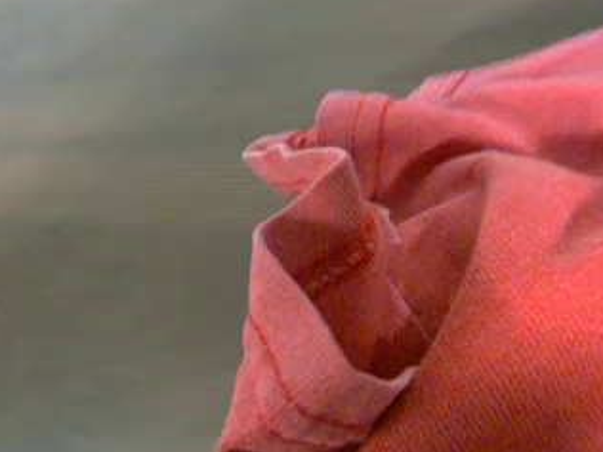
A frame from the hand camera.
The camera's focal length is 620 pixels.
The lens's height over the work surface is 20 cm.
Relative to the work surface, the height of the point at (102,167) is 0 cm.
